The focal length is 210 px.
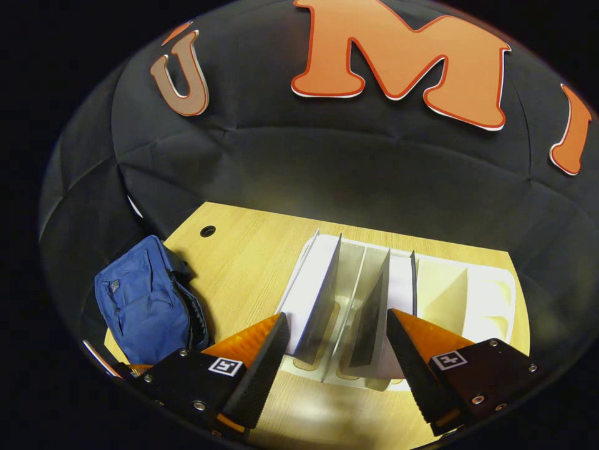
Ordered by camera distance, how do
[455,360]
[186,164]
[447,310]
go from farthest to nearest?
[186,164], [447,310], [455,360]

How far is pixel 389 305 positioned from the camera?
0.156 meters

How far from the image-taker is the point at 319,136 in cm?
35.4

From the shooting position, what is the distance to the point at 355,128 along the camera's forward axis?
31.3 cm

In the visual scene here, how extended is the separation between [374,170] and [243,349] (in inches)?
15.61

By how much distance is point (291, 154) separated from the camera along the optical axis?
0.415 m

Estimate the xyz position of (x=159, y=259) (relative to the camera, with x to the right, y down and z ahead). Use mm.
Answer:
(-326, 84, 374)

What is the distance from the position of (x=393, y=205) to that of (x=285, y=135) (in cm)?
30.2

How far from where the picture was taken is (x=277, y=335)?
114mm

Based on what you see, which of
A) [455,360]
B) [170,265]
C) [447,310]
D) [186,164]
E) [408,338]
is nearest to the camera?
[455,360]

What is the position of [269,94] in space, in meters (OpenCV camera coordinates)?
(-0.067, -0.275, 0.301)

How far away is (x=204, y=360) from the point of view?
0.225 ft

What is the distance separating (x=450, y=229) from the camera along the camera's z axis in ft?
1.392

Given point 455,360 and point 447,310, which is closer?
point 455,360

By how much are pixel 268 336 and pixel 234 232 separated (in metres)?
0.506

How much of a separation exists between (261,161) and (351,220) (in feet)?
0.967

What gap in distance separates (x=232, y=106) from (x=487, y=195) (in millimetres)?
596

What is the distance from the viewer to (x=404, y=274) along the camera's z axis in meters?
0.180

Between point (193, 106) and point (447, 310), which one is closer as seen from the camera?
point (447, 310)

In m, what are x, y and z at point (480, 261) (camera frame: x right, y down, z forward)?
(0.512, 0.117, 0.393)

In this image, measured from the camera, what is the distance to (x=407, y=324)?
0.345 feet

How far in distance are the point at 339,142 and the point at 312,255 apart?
265 mm

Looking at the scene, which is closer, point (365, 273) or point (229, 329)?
point (365, 273)
